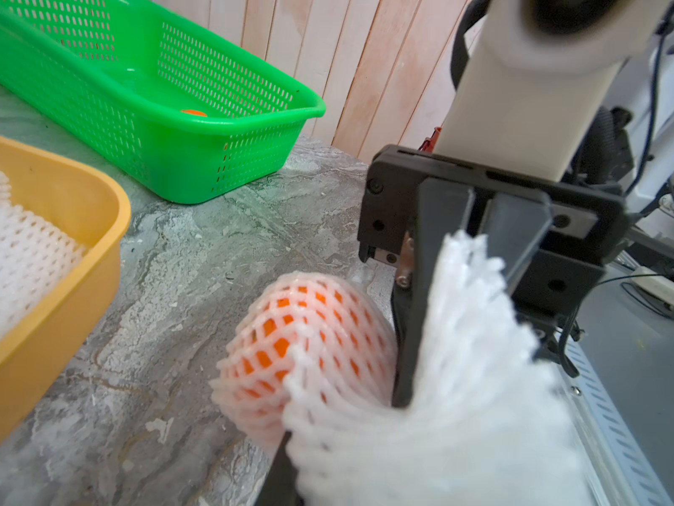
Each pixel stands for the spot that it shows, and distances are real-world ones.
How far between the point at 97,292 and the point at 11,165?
0.319ft

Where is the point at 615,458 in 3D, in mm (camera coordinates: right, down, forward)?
(244, 169, 255)

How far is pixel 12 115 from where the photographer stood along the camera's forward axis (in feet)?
0.906

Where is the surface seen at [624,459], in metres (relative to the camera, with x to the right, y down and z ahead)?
(0.254, 0.171, 0.258)

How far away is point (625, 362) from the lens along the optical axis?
379 mm

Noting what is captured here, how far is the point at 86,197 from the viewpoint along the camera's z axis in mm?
171

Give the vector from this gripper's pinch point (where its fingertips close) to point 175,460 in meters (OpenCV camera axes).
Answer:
(-0.079, 0.047, 0.045)

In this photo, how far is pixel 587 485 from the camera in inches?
8.82

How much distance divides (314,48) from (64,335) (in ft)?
1.940

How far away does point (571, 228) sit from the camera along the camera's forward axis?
0.358ft

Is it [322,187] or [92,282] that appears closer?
[92,282]

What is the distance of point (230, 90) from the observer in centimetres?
42.0

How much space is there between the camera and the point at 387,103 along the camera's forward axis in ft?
1.896

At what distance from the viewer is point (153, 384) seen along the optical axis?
6.25 inches

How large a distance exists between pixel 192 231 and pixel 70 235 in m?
0.088

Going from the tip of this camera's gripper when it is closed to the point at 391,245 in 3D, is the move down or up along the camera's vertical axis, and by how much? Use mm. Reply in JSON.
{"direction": "up", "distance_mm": 56}

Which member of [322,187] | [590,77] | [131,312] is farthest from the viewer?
[322,187]

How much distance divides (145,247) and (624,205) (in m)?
0.285

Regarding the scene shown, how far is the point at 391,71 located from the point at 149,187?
48.1cm

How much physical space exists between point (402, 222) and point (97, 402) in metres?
0.179

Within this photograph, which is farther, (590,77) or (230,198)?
(230,198)

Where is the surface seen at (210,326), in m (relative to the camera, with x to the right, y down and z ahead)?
(-0.091, 0.049, 0.197)

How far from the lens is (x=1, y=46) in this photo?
24.5 centimetres

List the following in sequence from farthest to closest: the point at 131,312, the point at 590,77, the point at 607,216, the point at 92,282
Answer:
the point at 131,312 → the point at 92,282 → the point at 607,216 → the point at 590,77

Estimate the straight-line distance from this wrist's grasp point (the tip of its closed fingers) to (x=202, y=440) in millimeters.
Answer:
98

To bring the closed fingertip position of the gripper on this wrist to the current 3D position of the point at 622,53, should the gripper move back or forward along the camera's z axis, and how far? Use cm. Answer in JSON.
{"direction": "back", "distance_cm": 2.0}
